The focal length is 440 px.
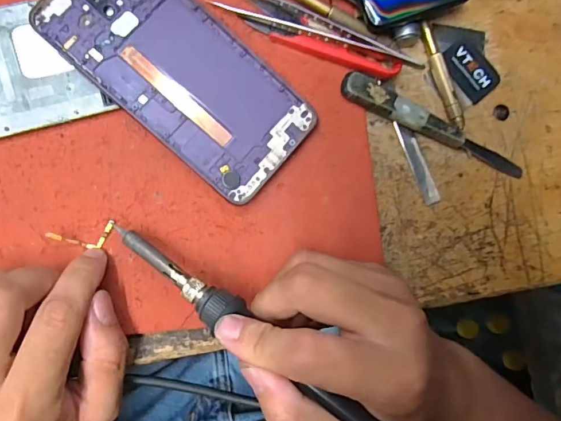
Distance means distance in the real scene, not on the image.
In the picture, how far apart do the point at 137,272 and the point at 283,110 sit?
0.126 metres

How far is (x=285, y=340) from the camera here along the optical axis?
187mm

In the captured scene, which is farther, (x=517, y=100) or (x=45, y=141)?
(x=517, y=100)

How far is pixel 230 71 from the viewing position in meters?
0.258

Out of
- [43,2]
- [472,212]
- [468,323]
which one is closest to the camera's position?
[43,2]

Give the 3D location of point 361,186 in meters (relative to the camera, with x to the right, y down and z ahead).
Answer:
(0.049, -0.015, 0.275)

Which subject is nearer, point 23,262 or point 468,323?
point 23,262

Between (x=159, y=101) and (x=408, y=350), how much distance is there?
182 millimetres

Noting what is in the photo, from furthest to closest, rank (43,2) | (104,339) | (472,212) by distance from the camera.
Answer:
(472,212), (43,2), (104,339)

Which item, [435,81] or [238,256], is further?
[435,81]

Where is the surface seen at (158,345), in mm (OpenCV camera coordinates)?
(-70, 76, 247)

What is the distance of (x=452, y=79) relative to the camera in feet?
0.959

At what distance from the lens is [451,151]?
0.293 m

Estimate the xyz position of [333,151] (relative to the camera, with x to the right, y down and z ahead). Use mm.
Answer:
(32, -36, 273)

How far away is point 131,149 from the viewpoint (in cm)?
24.9

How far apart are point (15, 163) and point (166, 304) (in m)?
0.114

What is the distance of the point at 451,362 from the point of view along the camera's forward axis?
0.808ft

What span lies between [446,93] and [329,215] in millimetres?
112

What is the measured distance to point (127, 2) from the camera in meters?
0.247

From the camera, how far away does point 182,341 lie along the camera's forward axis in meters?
0.251

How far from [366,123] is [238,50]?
0.092 m

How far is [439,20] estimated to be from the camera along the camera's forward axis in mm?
299

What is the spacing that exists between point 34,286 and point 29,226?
0.157ft
